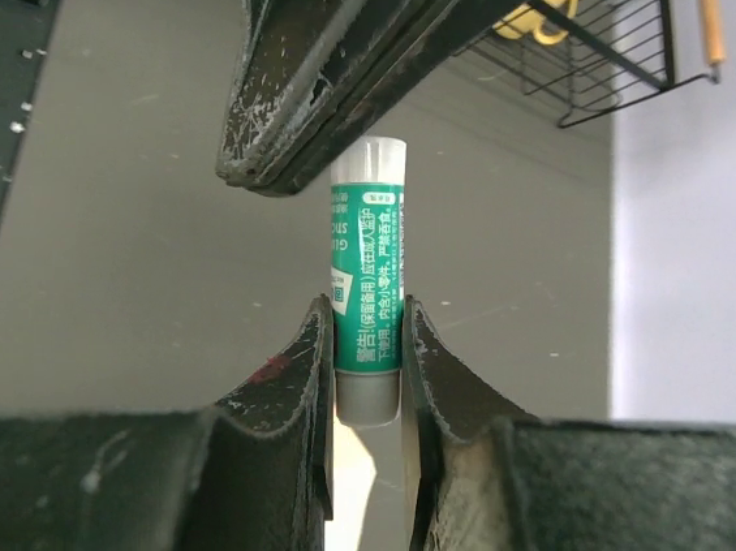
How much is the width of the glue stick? 1.8 cm
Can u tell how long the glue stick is 7.3 cm
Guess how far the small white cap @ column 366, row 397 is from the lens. 13.0 cm
